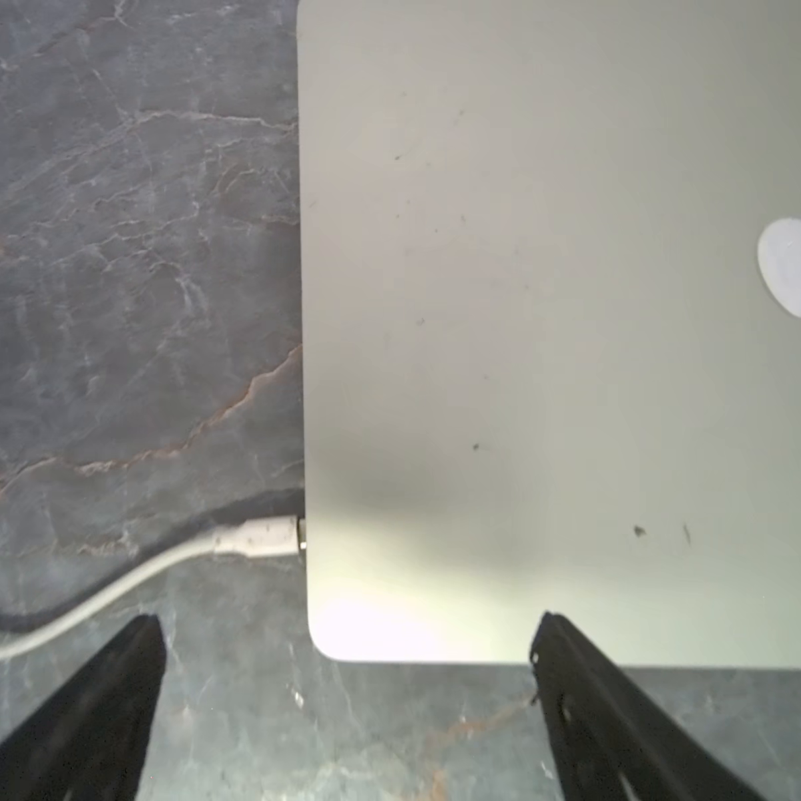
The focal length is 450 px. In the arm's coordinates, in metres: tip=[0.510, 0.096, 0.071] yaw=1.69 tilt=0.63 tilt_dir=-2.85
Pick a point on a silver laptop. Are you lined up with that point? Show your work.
Silver laptop: at (641, 215)
Where the gripper would land if it went straight down: (359, 595)
Error right in the image ≈ 0.086 m
Error up in the image ≈ 0.106 m
Image right, in the arm's axes = (cos(yaw), sin(yaw)) = (cos(1.69), sin(1.69)) = (-0.119, 0.993)
Image up, in the arm's axes = (-sin(yaw), cos(yaw)) = (-0.993, -0.119)
Move = error right × image right + error up × image up = 0.086 × (-0.119, 0.993) + 0.106 × (-0.993, -0.119) = (-0.115, 0.073) m
New position = tip + move = (0.510, 0.096) + (-0.115, 0.073) = (0.395, 0.169) m
Length of the move = √((-0.115)² + 0.073²) = 0.136 m
Lined up (within 0.02 m)? 0.136 ≥ 0.02, so no
